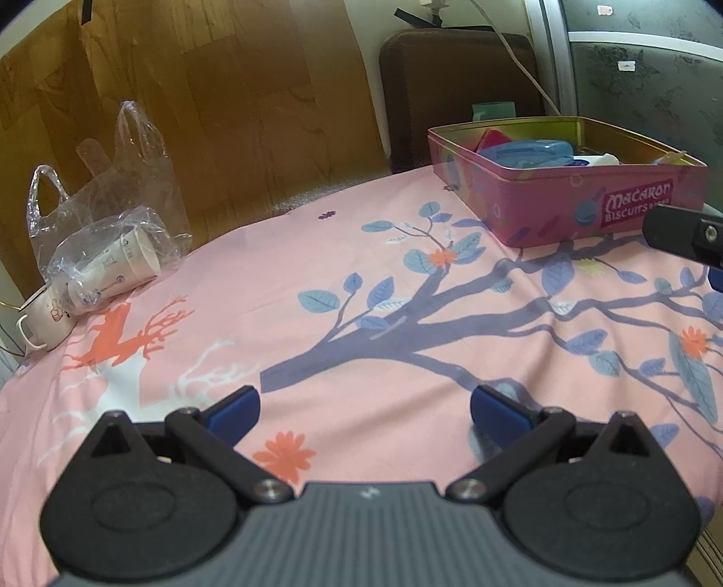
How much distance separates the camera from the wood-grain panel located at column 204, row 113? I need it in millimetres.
390 mm

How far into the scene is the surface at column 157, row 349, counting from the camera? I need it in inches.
10.1 in

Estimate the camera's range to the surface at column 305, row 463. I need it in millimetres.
152 mm

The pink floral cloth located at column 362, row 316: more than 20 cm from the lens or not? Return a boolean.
true

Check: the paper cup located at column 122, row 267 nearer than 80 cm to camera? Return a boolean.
true

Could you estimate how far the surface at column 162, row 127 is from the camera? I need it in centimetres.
37.6 cm

